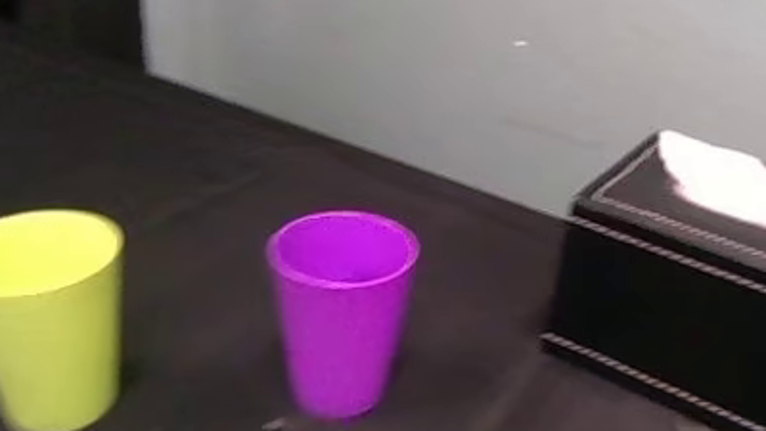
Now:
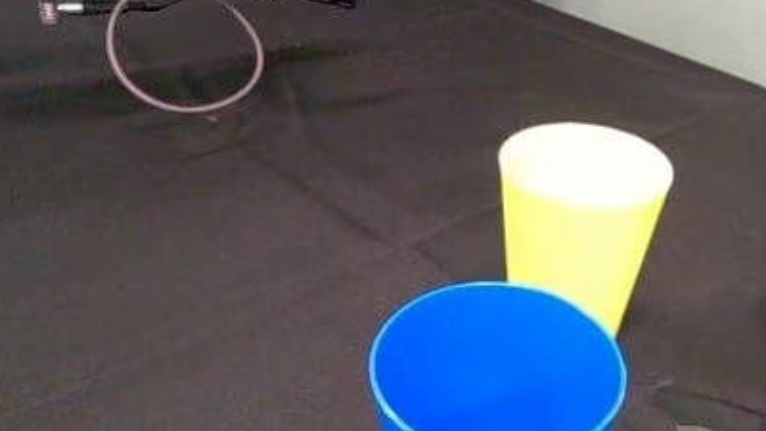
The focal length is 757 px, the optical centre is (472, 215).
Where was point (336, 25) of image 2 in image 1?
out of view
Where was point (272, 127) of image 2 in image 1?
out of view
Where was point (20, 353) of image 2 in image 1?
out of view
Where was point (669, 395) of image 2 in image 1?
out of view
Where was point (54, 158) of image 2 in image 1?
out of view
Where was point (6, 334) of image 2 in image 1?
out of view
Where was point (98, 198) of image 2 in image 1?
out of view
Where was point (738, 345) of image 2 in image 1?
[234, 386]
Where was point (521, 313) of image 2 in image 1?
out of view
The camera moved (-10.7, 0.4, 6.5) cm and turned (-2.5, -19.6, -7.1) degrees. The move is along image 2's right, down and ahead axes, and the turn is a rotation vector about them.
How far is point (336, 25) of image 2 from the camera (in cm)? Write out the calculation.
In image 1: out of view, so can't triangulate
Depth ≈ 63.6 cm
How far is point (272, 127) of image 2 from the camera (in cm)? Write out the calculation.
In image 1: out of view, so can't triangulate
Depth ≈ 47.2 cm
